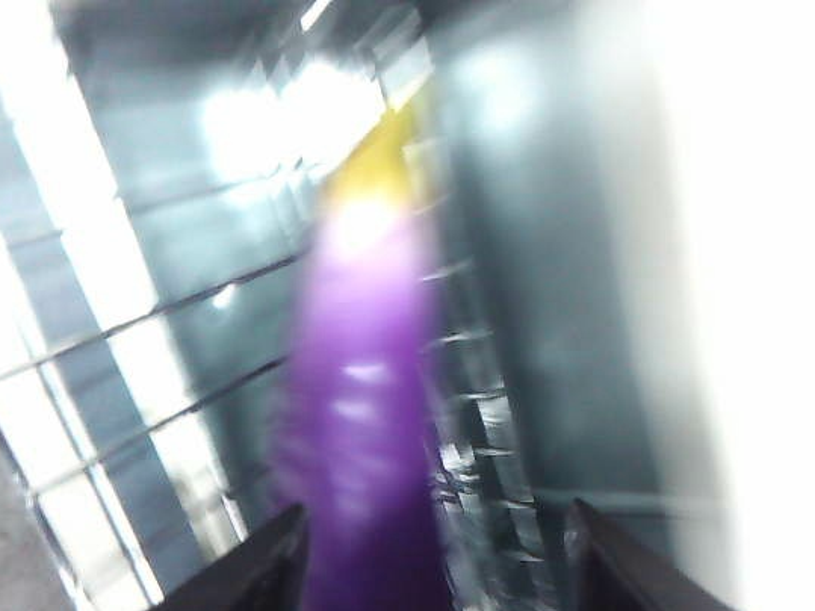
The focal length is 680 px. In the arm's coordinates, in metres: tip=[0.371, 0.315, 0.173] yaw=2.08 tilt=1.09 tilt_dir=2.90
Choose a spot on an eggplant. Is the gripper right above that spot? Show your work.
Eggplant: at (365, 501)
Where the gripper would land: (318, 532)
Gap right in the picture ≈ 0.006 m
Gap up in the picture ≈ 0.007 m
Picture right, in the arm's axes = (cos(yaw), sin(yaw)) = (cos(2.08), sin(2.08)) = (-0.487, 0.873)
Picture up, in the arm's axes = (-sin(yaw), cos(yaw)) = (-0.873, -0.487)
Move = gap right × picture right + gap up × picture up = 0.006 × (-0.487, 0.873) + 0.007 × (-0.873, -0.487) = (-0.009, 0.002) m
New position = tip + move = (0.371, 0.315) + (-0.009, 0.002) = (0.362, 0.317) m
Length of the move = √((-0.009)² + 0.002²) = 0.009 m
Lined up (within 0.02 m)? 0.009 < 0.02, so yes
